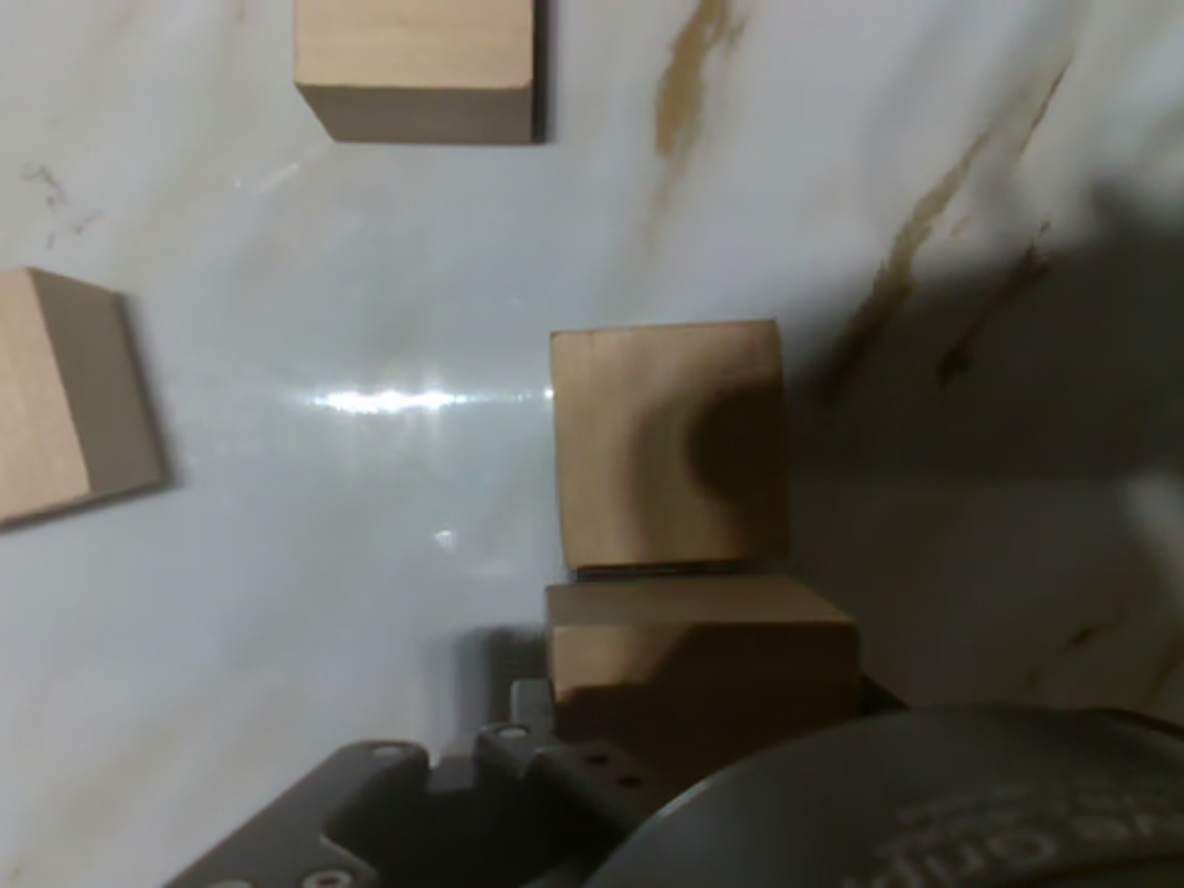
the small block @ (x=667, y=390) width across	0.047 m
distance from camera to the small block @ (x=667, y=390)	0.233 m
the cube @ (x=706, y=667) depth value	0.174 m
